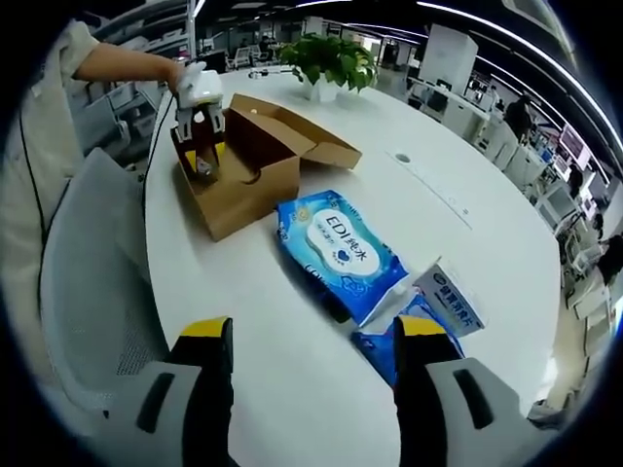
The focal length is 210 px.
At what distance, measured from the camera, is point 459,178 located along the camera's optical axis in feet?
1.524

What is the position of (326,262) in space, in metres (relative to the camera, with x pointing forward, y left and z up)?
(0.231, -0.016, -0.037)

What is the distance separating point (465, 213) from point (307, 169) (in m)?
0.374

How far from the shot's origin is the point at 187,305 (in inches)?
8.63

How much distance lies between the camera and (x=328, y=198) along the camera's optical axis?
0.301 metres

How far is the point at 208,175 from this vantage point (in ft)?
1.170

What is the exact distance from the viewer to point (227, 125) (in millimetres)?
423

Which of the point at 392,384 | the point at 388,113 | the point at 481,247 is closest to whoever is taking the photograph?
the point at 392,384

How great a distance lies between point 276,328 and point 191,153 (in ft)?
1.065

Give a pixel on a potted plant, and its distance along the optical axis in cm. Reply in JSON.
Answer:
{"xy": [331, 59], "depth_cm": 51.5}

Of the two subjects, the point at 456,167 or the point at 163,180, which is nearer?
the point at 163,180

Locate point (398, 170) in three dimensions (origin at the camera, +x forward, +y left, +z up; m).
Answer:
(0.436, -0.201, 0.138)

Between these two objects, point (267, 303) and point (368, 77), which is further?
point (368, 77)

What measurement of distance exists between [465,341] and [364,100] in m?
0.942

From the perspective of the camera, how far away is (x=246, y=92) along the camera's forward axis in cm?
75.6

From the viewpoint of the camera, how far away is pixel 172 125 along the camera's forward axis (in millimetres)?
539

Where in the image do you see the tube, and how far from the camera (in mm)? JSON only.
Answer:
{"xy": [203, 167], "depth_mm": 333}

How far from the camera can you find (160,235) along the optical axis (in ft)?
0.904

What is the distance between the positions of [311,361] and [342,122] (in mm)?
624
